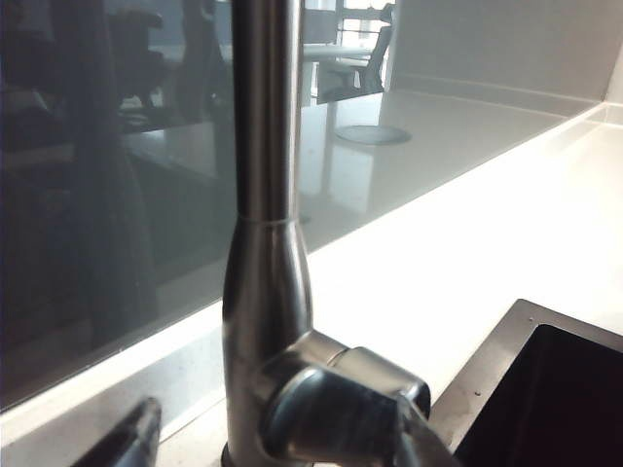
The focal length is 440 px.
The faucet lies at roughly 148 mm from the camera.
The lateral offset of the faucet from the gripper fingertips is 7 mm right.
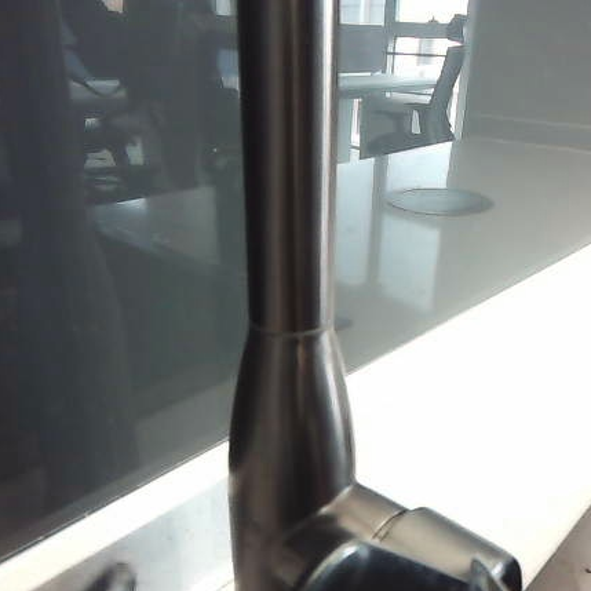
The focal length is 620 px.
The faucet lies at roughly 177 mm from the camera.
